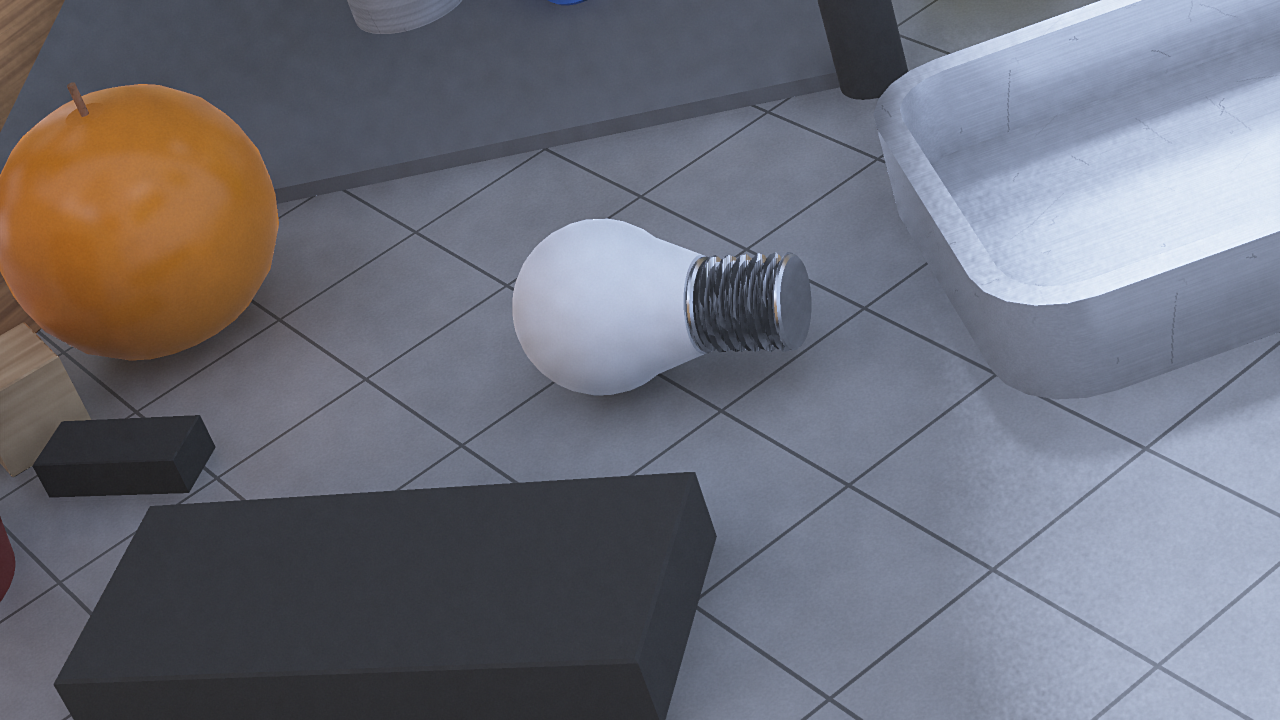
point (840, 82) distance from lens: 746mm.
the block at (124, 456)/the box at (402, 606) farther from lens: The block.
3D distance between point (1152, 350) and the bulb at (648, 305): 127mm.
